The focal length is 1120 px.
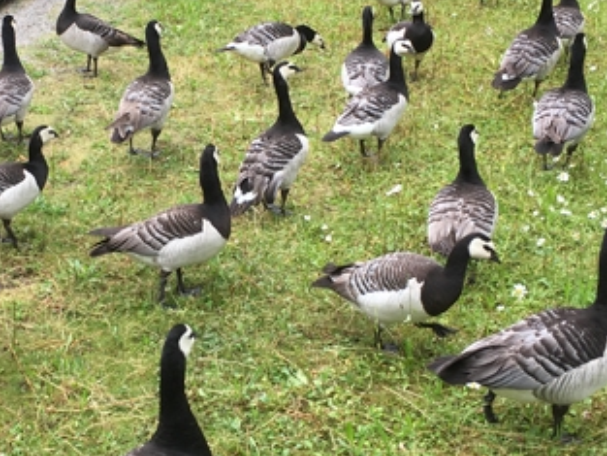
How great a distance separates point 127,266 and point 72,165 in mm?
1668

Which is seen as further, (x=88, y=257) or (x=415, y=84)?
(x=415, y=84)

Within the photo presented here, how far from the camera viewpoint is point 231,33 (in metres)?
11.8

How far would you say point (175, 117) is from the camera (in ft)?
32.6

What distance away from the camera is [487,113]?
9.90 m

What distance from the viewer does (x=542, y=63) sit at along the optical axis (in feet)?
31.8

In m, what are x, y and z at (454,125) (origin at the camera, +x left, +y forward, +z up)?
(-1.25, 9.68, 0.87)

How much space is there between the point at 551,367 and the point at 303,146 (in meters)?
2.92

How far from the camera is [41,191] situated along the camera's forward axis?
8200 millimetres

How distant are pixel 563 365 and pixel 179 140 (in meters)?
4.62

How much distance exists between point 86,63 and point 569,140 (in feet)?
17.0

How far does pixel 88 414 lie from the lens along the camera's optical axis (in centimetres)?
600

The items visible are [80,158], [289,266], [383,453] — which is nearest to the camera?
[383,453]

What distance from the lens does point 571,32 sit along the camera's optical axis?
34.1 feet

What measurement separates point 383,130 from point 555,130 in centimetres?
122

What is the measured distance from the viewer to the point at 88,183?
863cm

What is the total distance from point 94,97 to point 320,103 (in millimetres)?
2118

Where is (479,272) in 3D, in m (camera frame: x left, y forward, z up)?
(-1.11, 7.42, -0.28)

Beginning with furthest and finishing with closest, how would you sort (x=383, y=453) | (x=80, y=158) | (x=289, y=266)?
(x=80, y=158) → (x=289, y=266) → (x=383, y=453)

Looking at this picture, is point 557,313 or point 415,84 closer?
point 557,313

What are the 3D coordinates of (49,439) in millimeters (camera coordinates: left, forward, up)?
(1323, 5784, -1104)

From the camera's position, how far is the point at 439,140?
937cm

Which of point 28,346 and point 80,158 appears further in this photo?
point 80,158
